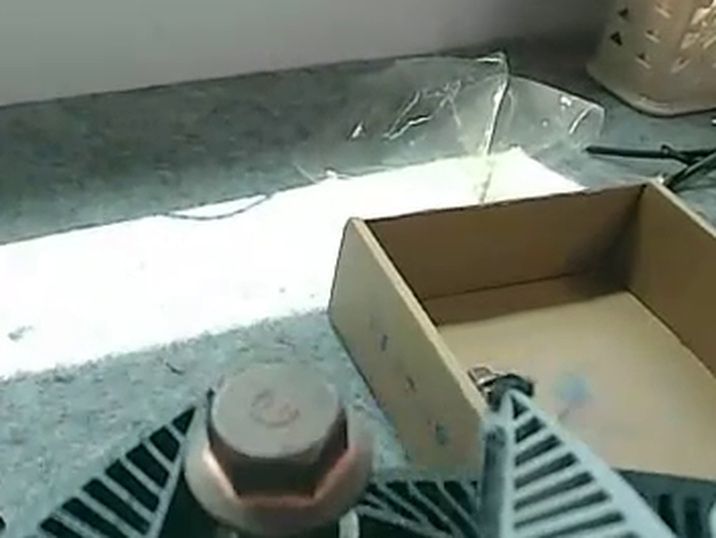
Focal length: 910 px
Can you tell how much farther the camera is from the surface at (x=552, y=311) than from the surface at (x=90, y=348)?
[A] 2.6 in
[B] 1.0 in
[C] 0.6 in
[D] 1.6 in

A

does the surface at (x=658, y=311) sit closer to the lens than the surface at (x=439, y=419) does
[A] Yes
[B] No

B

How far away from the viewer does the surface at (x=163, y=139) sit?
[A] 18.6 in
[B] 9.9 in

A

The surface at (x=29, y=100) vs the surface at (x=426, y=47), which is nearer the lens?
[A] the surface at (x=426, y=47)
[B] the surface at (x=29, y=100)

B

How far is the surface at (x=426, y=47) to the surface at (x=90, y=348)?
[A] 6.8 in
[B] 13.9 in
[C] 28.5 in
[D] 3.3 in

B

